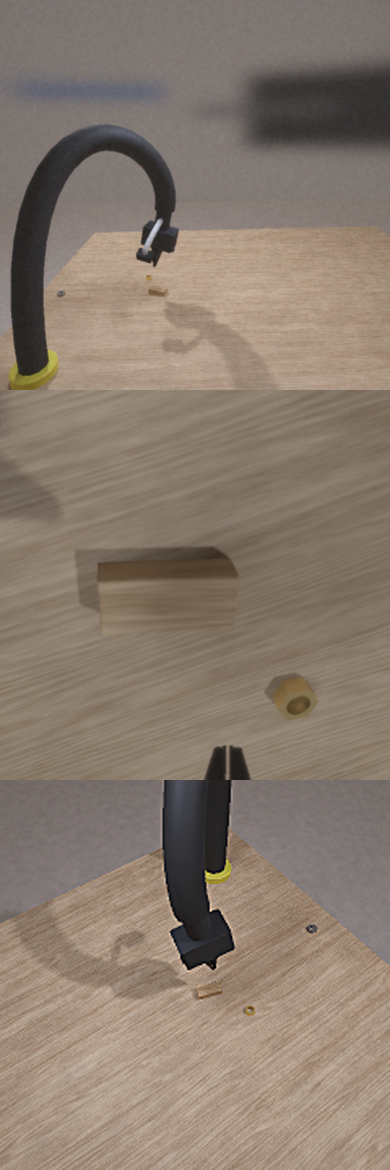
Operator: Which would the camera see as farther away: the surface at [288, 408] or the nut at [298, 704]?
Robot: The farther one is the nut at [298, 704].
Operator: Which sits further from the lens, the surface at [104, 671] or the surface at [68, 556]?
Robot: The surface at [104, 671] is further away.
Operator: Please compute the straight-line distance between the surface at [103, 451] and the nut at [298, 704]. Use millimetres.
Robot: That's roughly 159mm.
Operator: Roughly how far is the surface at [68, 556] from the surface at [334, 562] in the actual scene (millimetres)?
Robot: Straight line: 112mm.
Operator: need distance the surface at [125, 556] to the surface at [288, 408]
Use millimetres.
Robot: About 83mm, straight-line.
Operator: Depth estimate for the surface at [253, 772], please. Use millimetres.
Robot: Maybe 267mm.
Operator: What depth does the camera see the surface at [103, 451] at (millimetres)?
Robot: About 161mm from the camera.
